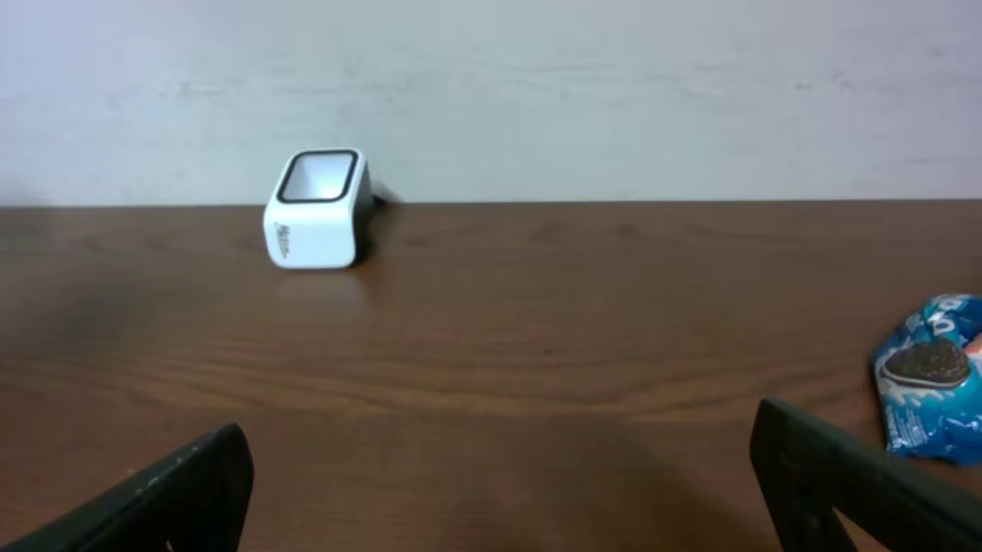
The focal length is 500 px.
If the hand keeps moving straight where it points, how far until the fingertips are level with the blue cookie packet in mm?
165
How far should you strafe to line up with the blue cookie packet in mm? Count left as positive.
-260
